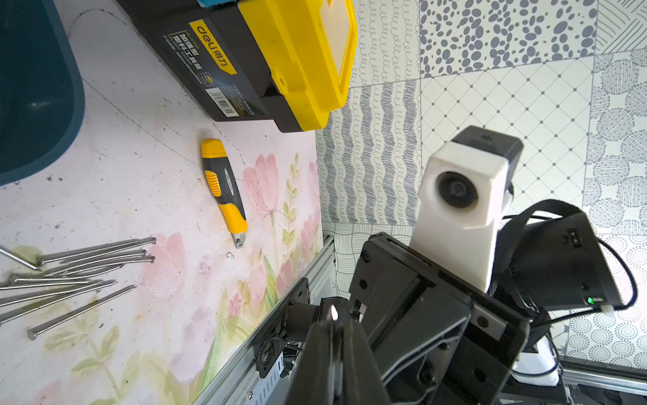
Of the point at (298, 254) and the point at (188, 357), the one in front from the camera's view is the point at (188, 357).
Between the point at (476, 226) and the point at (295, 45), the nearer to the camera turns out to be the point at (476, 226).
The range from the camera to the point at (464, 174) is 0.12 meters.
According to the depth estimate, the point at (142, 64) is 0.27 meters from the camera.
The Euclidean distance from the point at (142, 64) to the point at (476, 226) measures 0.32 meters.
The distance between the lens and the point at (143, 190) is 0.28 meters.
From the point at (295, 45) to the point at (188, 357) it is 0.34 meters.
